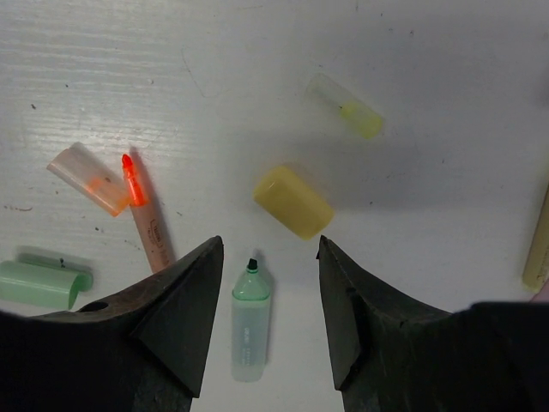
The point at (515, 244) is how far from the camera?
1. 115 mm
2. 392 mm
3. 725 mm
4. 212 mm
4
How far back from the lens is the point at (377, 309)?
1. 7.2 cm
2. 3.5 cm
1
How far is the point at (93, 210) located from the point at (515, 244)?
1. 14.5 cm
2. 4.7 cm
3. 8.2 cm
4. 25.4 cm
4
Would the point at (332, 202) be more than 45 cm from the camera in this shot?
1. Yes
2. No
2
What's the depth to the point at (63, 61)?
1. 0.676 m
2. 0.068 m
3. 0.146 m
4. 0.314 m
3
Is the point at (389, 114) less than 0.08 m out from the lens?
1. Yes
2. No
2
